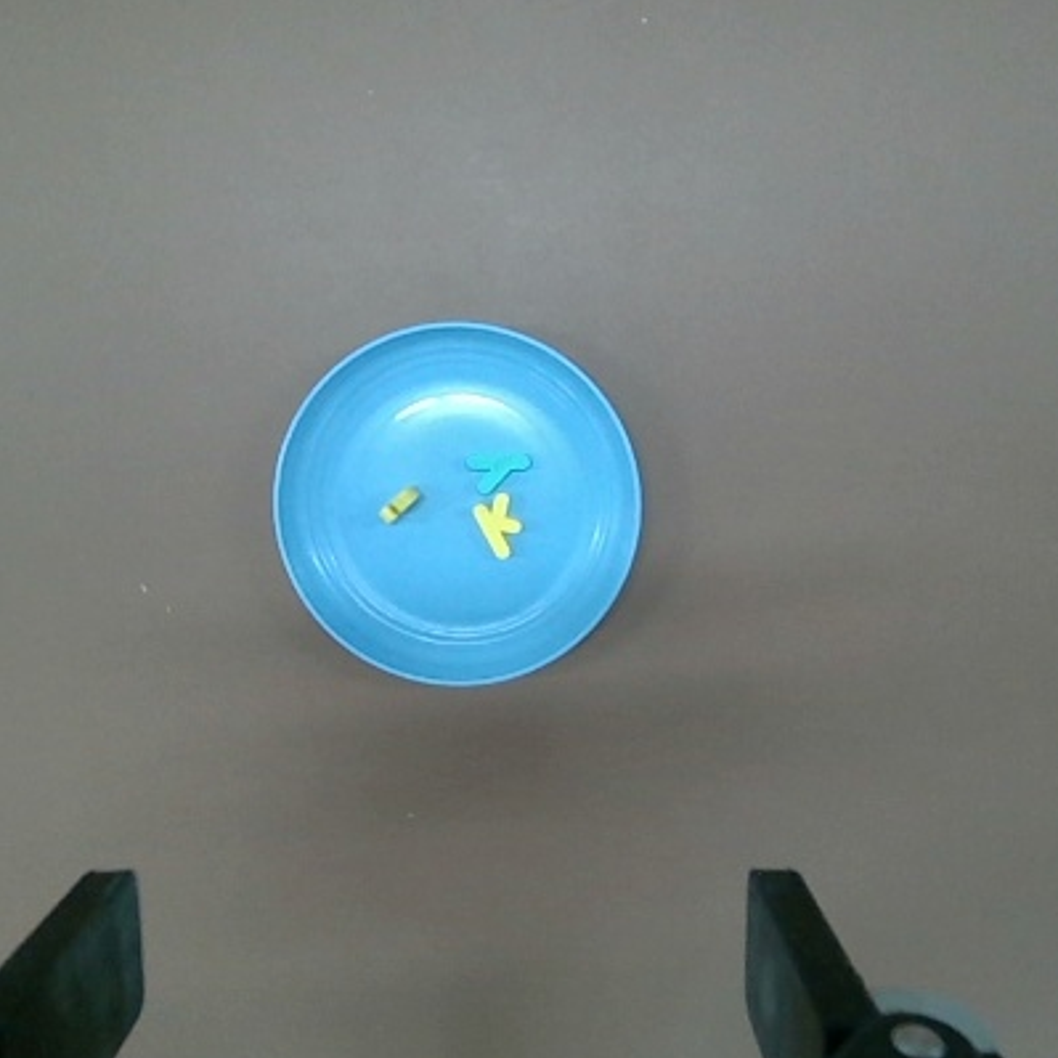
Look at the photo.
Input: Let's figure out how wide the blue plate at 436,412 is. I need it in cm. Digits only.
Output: 19.7
